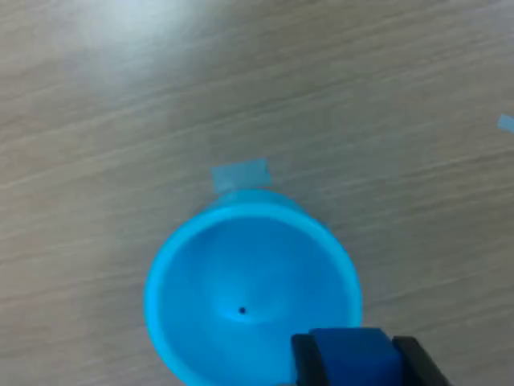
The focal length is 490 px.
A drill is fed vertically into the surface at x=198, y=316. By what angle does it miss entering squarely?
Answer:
82°.
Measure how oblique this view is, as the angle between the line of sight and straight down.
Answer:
12°.
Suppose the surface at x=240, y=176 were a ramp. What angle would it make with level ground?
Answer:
1°.
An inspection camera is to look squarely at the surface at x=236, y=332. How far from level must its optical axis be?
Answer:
4°.
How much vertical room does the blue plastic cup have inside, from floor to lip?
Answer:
7.0cm.
